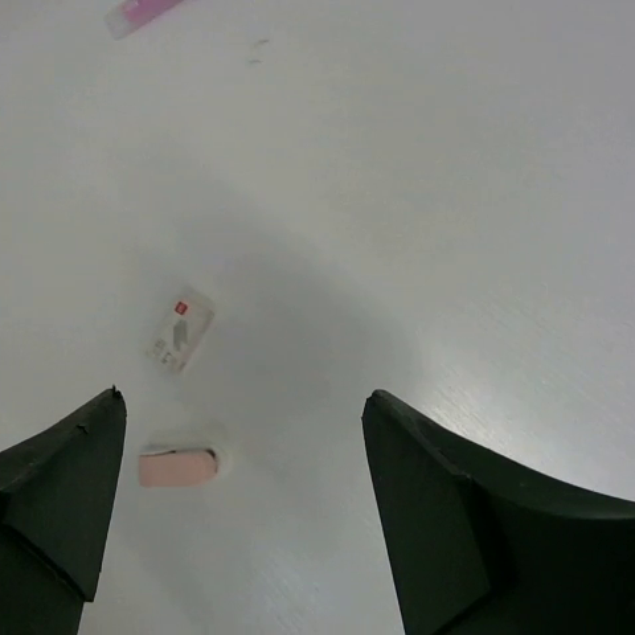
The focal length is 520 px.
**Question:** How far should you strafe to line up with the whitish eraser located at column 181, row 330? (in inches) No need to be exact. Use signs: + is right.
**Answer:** -2

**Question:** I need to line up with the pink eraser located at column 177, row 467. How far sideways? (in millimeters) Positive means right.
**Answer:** -50

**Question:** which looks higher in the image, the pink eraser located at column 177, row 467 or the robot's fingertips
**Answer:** the robot's fingertips

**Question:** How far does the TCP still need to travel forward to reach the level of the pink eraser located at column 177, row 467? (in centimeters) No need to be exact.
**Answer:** 8

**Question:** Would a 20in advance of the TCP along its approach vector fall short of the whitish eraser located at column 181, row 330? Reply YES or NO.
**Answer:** NO

